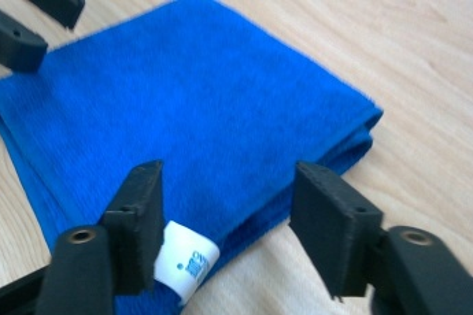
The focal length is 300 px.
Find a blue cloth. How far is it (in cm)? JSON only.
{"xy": [180, 88], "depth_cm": 15.1}
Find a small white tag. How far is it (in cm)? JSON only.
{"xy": [187, 258], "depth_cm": 9.1}
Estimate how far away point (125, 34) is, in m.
0.173
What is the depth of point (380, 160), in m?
0.156
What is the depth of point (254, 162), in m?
0.124
